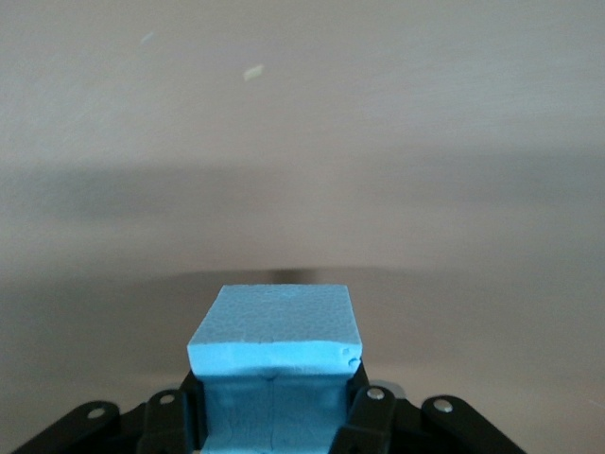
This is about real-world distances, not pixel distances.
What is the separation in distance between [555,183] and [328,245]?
133 mm

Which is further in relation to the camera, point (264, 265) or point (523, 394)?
point (523, 394)

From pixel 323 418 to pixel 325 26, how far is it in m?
0.179

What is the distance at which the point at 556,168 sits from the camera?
203mm

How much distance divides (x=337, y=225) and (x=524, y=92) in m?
0.122

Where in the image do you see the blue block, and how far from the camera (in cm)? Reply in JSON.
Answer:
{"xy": [274, 326], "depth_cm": 13.2}

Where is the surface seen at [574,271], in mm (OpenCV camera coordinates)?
(162, 26, 217)

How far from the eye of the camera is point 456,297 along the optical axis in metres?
0.220

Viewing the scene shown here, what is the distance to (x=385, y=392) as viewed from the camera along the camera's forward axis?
0.375ft

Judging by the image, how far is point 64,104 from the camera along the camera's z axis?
7.54 inches

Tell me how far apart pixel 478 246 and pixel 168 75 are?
19.6cm

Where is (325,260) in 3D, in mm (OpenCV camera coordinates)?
(12, 19, 214)

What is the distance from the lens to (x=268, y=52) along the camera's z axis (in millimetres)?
188

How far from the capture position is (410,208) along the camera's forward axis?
8.17 inches

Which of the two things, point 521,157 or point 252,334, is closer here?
point 252,334

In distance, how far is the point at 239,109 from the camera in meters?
0.194

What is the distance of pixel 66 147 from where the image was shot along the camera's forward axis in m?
0.197

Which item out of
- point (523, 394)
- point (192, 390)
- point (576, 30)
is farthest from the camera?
point (523, 394)
